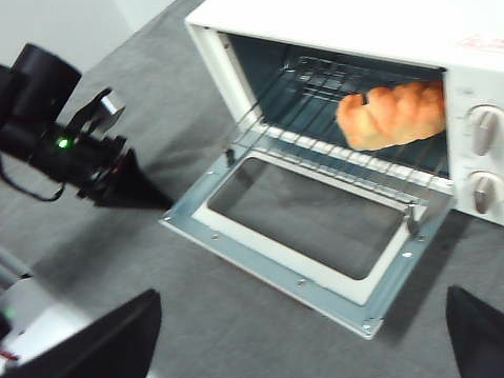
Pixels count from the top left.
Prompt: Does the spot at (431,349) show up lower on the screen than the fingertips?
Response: yep

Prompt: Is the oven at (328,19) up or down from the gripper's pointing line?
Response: up

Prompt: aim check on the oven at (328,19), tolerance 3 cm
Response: nope

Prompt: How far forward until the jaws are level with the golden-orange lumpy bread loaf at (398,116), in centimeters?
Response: 34 cm

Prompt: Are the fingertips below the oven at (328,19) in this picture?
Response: yep

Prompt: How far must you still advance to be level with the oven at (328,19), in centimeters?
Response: 34 cm

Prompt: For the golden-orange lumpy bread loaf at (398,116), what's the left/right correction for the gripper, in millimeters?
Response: right by 90 mm

